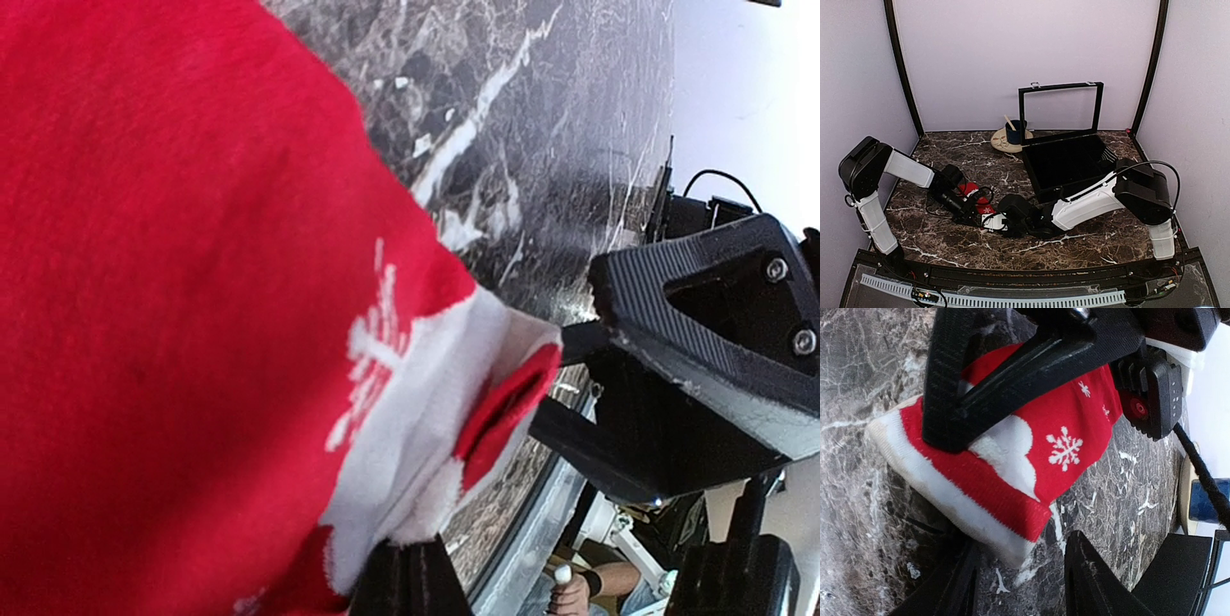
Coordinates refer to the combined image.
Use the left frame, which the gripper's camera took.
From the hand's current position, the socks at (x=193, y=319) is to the left.
